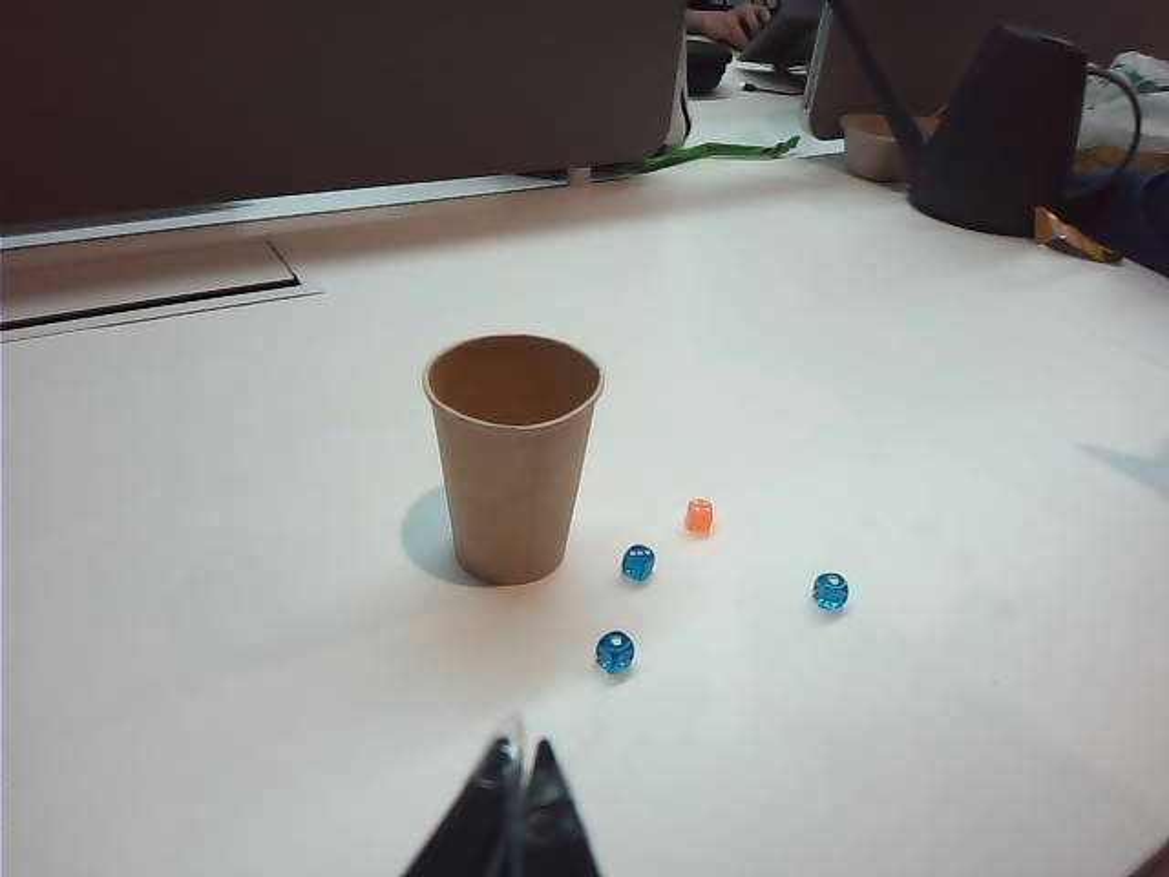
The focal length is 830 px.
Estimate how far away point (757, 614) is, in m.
0.37
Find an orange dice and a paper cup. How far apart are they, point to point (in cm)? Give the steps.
Orange dice: at (696, 516), depth ≈ 41.0 cm
Paper cup: at (512, 454), depth ≈ 31.6 cm
Difference across the image ≈ 8.8 cm
Depth difference = 41.0 - 31.6 = 9.4 cm
Straight-line distance = √(difference across the image² + depth difference²) = √(8.8² + 9.4²) = 12.9 cm
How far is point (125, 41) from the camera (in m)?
0.58
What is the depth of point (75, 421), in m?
0.45
